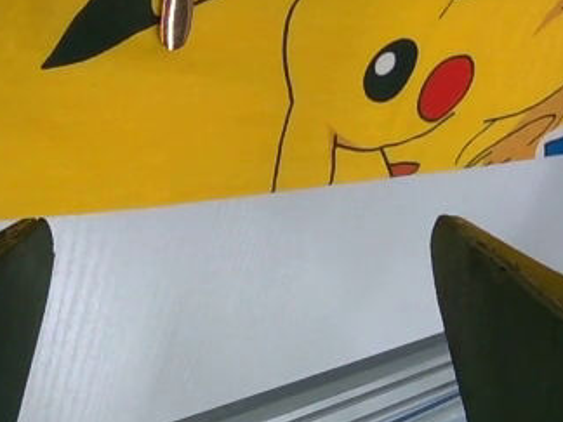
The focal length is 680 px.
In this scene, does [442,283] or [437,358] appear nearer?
[442,283]

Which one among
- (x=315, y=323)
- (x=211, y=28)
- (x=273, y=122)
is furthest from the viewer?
(x=315, y=323)

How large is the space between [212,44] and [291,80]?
0.139 ft

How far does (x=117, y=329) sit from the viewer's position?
0.295 metres

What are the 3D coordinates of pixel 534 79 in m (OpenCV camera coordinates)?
(0.132, -0.070, 0.359)

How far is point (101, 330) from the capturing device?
0.290m

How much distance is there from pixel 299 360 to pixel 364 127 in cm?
16.4

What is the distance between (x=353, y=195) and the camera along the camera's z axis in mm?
333

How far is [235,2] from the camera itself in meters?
0.222

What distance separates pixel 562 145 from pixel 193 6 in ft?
0.958

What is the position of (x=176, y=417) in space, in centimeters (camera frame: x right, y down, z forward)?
(-5.7, 11.0, 37.0)

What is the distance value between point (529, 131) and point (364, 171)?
12.4cm

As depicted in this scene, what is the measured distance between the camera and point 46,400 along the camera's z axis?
0.297 metres

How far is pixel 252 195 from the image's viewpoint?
0.290 meters

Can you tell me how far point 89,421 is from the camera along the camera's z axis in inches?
12.85

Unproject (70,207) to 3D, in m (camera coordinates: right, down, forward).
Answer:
(-0.075, -0.001, 0.236)

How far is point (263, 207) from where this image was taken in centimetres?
29.9

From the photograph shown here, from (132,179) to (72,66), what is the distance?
5.5 cm

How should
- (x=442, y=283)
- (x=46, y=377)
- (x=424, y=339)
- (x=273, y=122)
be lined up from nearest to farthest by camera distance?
1. (x=442, y=283)
2. (x=273, y=122)
3. (x=46, y=377)
4. (x=424, y=339)

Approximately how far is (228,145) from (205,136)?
1.2 centimetres

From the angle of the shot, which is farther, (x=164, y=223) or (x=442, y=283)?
(x=164, y=223)

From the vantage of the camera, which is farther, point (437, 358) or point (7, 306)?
point (437, 358)

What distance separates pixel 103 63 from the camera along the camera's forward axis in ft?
0.679
